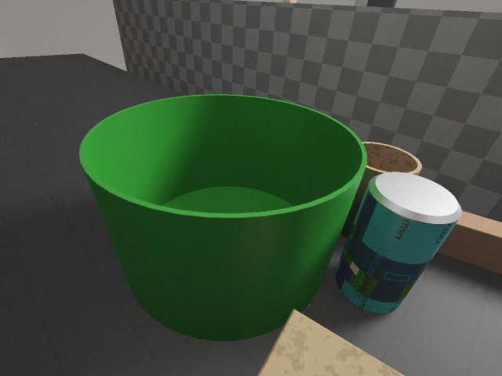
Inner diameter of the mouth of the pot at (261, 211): 8.9 inches
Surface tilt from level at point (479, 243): 90 deg
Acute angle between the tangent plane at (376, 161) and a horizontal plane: 87 deg
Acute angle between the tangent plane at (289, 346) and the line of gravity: 90 deg
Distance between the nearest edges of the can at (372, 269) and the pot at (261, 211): 0.3 inches
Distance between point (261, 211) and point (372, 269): 6.6 inches
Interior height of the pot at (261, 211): 5.4 inches
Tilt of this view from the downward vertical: 55 deg
